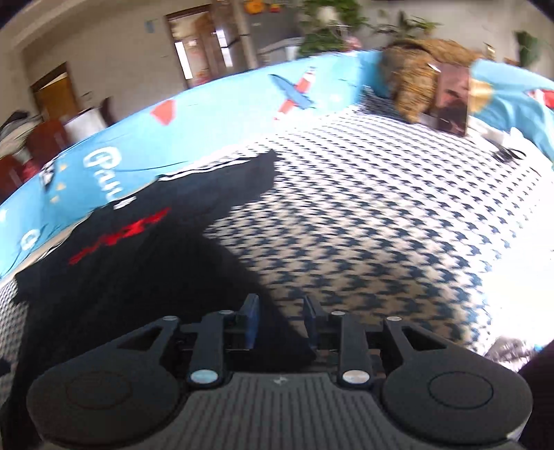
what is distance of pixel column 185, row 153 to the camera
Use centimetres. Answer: 52.4 cm
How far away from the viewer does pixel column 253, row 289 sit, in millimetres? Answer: 234 mm
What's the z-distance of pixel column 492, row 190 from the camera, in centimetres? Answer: 24.8 cm
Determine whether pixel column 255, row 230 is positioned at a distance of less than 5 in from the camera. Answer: no
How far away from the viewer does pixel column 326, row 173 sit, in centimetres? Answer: 36.8 cm
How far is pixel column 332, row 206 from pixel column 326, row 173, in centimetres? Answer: 8.4 cm
